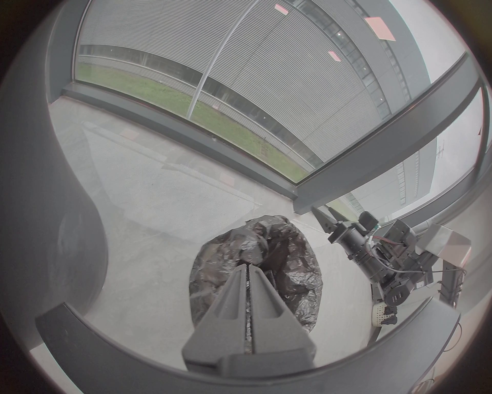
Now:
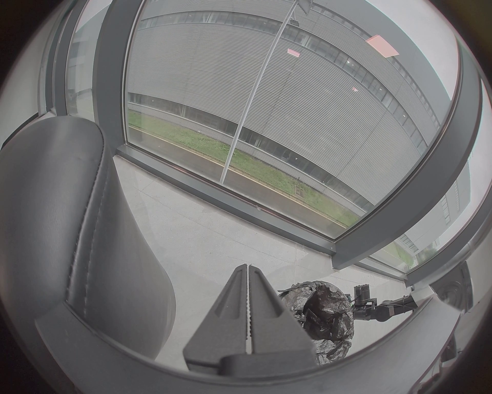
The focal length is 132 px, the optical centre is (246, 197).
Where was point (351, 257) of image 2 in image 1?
[315, 200]
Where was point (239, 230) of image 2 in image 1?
[190, 161]
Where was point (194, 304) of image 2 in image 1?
[132, 246]
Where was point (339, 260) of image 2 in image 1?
[300, 205]
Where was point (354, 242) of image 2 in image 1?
[318, 186]
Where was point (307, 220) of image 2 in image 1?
[268, 158]
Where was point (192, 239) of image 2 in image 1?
[131, 169]
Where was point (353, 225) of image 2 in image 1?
[317, 169]
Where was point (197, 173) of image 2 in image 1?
[145, 100]
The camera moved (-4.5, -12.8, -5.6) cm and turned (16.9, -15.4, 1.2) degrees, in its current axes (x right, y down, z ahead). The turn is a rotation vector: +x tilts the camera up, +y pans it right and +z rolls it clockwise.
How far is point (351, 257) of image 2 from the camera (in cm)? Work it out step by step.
Same point in image 1: (315, 200)
Lens distortion: too large to triangulate
Depth by eye ≈ 50.2 cm
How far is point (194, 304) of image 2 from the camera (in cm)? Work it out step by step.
Same point in image 1: (132, 246)
Lens distortion: too large to triangulate
Depth by eye ≈ 33.1 cm
